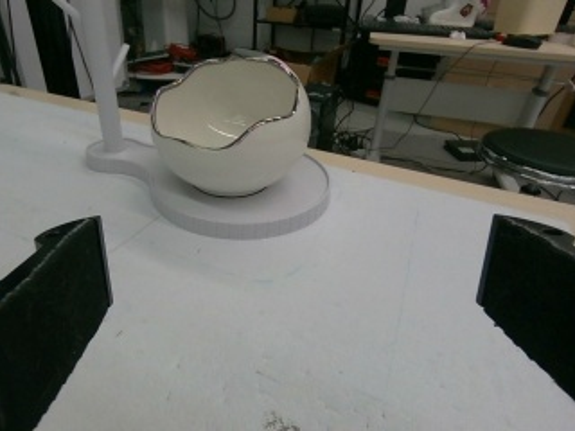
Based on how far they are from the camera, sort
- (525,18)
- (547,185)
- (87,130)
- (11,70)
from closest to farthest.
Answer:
(87,130), (547,185), (11,70), (525,18)

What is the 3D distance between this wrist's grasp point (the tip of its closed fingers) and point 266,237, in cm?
19.8

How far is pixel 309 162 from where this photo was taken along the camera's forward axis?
1.319 feet

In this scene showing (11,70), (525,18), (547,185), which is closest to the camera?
(547,185)

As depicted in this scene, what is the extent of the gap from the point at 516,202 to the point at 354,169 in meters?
0.160

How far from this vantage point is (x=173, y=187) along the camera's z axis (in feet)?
1.100

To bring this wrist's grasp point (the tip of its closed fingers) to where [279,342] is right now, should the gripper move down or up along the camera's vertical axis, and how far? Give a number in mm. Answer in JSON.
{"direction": "down", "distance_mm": 67}

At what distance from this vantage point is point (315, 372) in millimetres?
212

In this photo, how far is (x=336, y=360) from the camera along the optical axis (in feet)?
0.723

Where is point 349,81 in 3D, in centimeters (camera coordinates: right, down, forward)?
(42.9, -94.3, 279.7)

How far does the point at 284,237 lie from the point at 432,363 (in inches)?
5.38

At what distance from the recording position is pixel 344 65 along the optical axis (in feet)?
9.131

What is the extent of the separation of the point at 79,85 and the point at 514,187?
1.501 metres

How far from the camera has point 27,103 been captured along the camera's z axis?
1.761 ft

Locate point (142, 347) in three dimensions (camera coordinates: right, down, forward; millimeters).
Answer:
(-81, 74, 212)

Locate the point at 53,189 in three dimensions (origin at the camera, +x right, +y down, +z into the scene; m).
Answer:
(-0.218, -0.024, 0.343)

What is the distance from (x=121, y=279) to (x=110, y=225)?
6.9 centimetres

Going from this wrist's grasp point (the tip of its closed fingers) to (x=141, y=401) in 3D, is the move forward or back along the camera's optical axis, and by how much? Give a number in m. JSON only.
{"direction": "forward", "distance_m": 0.074}

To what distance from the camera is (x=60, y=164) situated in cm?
38.7

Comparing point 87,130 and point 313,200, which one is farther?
point 87,130

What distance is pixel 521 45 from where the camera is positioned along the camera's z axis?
134.2 centimetres

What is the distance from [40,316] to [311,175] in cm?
33.1

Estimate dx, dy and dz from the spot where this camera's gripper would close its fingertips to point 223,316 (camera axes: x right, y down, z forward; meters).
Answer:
(-0.038, 0.056, 0.125)

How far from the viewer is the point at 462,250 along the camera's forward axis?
0.318 metres

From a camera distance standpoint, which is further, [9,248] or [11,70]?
[11,70]

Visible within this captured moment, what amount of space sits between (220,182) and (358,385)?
6.78 inches

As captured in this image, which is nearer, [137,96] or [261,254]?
[261,254]
